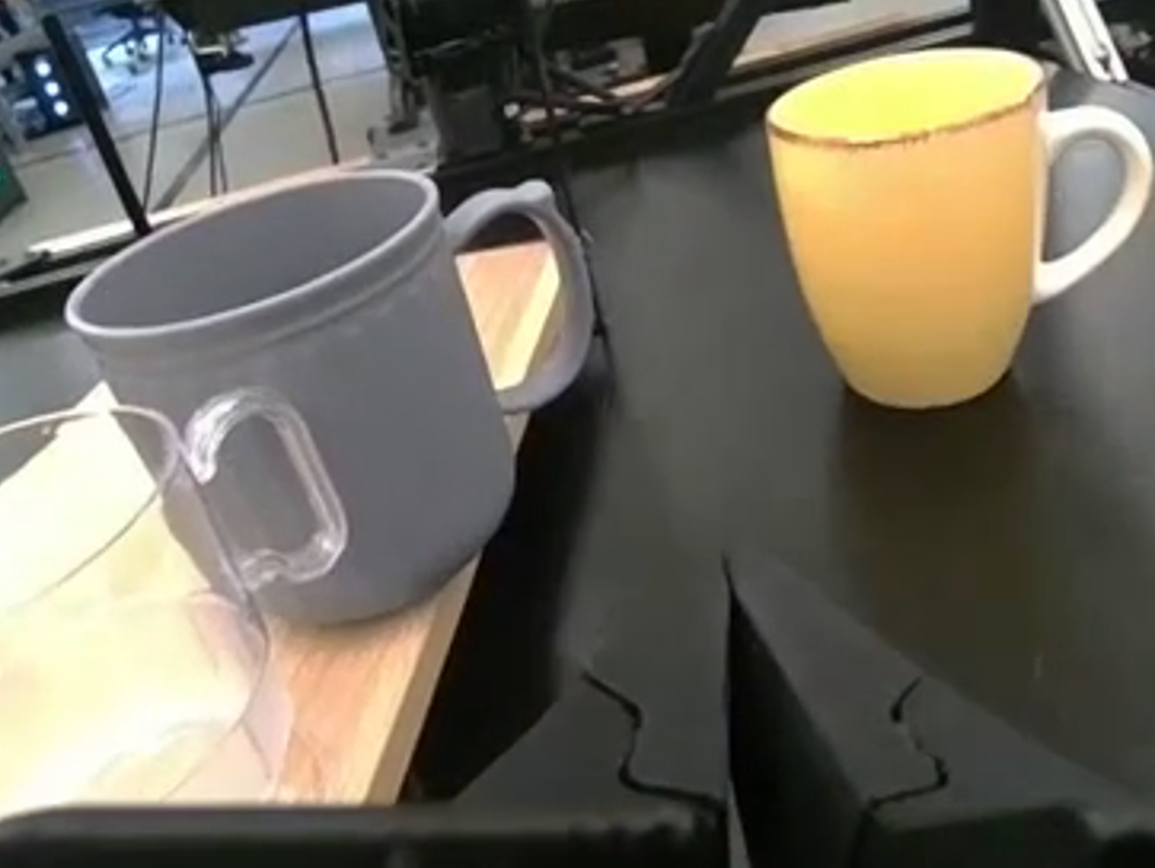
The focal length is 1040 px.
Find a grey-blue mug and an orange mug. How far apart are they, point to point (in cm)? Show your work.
Grey-blue mug: pixel (317, 381), depth ~ 21.5 cm
Orange mug: pixel (923, 215), depth ~ 31.5 cm
Offset in the image plane ~ 16.4 cm
Depth offset = 31.5 - 21.5 = 10.0 cm
Straight-line distance = sqrt(offset in the image plane**2 + depth offset**2) = sqrt(16.4**2 + 10.0**2) = 19.2 cm
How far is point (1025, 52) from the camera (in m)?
0.702
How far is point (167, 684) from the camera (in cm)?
17.3
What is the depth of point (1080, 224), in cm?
45.1
